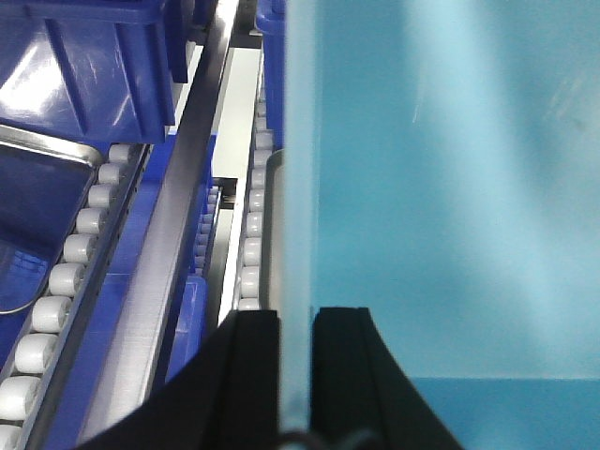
1. i need the depth for the surface at (538, 347)
1. 206 millimetres 2. 64 millimetres 3. 115 millimetres 4. 36 millimetres
1.
2. For this image, determine the depth of the held bin at (450, 187).
1. 431 millimetres 2. 55 millimetres 3. 217 millimetres 4. 109 millimetres
3.
3. Find the distance between the surface at (559, 376) and the camera.
1. 1340 millimetres 2. 722 millimetres 3. 210 millimetres 4. 389 millimetres
3.
